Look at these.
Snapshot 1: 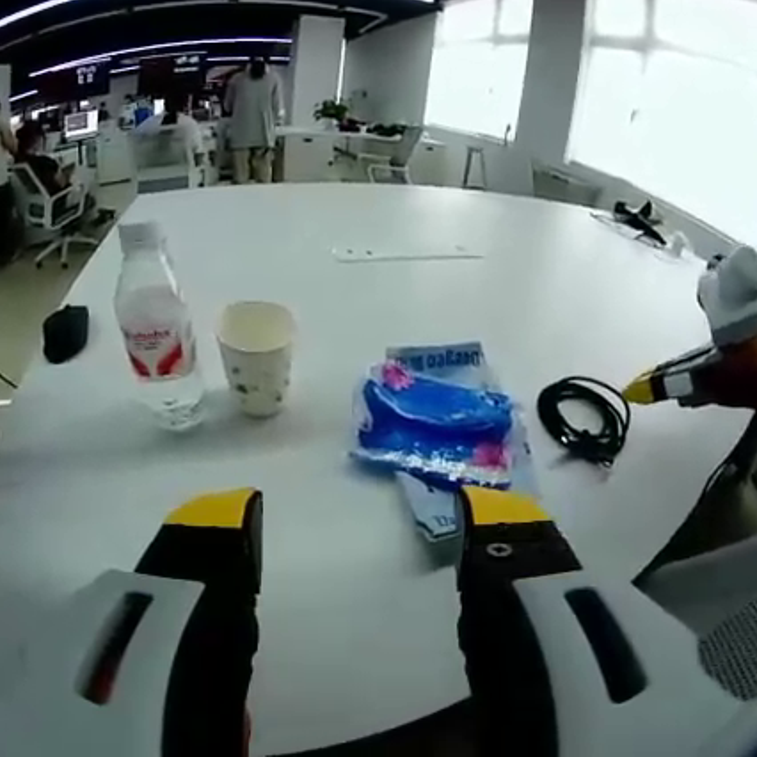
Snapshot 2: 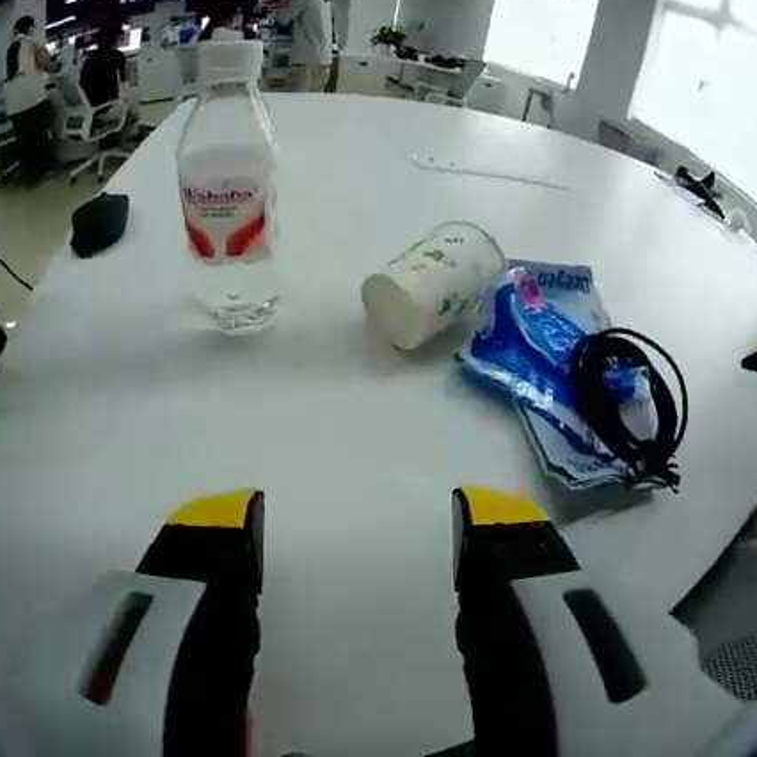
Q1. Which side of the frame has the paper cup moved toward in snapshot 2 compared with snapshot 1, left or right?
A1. right

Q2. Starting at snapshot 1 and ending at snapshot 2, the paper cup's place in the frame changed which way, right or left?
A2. right

